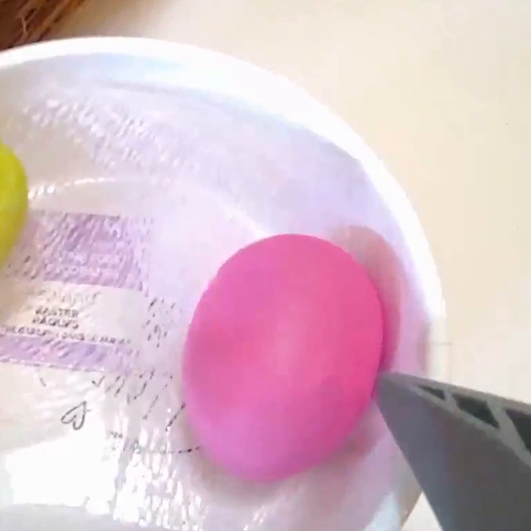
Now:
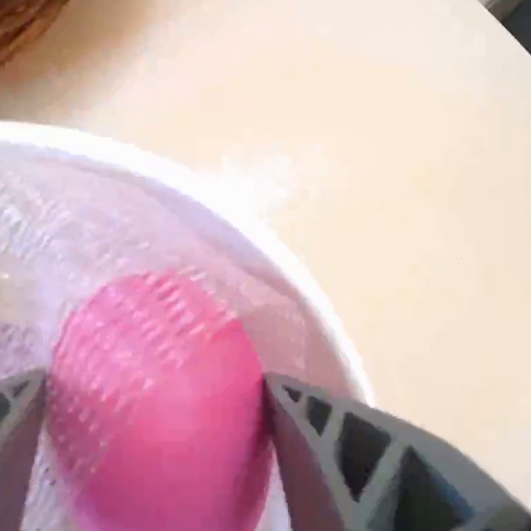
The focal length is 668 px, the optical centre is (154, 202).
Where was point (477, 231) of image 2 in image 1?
[523, 94]
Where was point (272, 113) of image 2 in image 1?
[309, 21]
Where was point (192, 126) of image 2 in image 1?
[237, 44]
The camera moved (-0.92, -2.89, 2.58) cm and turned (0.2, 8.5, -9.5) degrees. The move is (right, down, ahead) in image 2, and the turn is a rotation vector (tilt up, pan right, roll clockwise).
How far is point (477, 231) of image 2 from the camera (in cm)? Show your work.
Same point in image 1: (523, 94)
Lens distortion: too large to triangulate
Depth by eye ≈ 22.7 cm
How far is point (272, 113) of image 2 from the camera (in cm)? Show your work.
Same point in image 1: (309, 21)
Lens distortion: small
Without the rotation = (309, 21) rotated by (-0.2, -8.5, 9.5) degrees = (234, 47)
Parallax in y = 47 − 113 = -66 px
Pixels from centre = 47 − 202 = -155 px
Depth = (focal length × move down − pixels from centre × move ahead) / parallax = (668 × (-2.89) − (-155) × 2.58) / (-66) = (-1930.52 − (-399.9)) / (-66) = -1530.62 / (-66) = 23.2 cm
